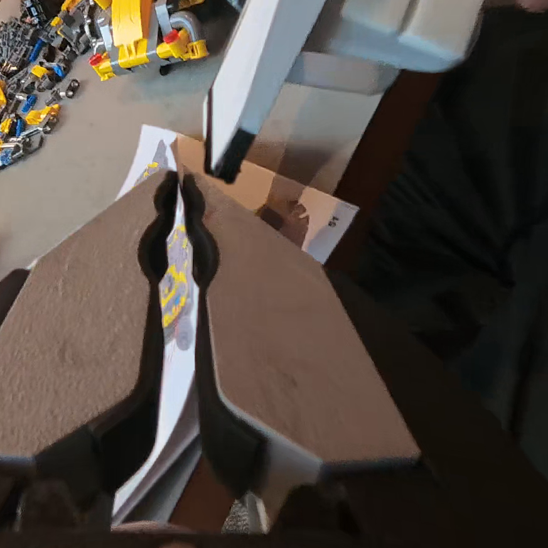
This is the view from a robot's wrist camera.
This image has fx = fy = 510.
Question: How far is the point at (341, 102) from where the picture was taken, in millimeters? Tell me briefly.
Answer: Along the camera's viewing axis, the point at (341, 102) is 207mm out.

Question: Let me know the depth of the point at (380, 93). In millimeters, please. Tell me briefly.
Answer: From the lens, the point at (380, 93) is about 198mm away.

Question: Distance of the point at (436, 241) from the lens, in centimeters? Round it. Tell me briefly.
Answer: The point at (436, 241) sits 44cm from the camera.

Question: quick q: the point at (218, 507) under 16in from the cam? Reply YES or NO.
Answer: YES

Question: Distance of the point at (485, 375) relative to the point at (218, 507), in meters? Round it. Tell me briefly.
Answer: From the point at (218, 507) to the point at (485, 375) it is 0.14m.

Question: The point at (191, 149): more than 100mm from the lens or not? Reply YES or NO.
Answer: YES

